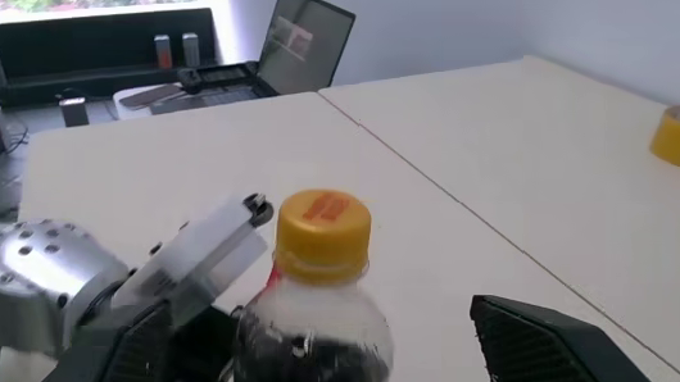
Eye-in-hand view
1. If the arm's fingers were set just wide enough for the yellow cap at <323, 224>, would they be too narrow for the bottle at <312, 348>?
yes
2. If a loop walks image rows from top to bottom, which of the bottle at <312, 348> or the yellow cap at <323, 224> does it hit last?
the bottle
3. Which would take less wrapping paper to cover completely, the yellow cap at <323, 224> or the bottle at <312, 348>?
the yellow cap
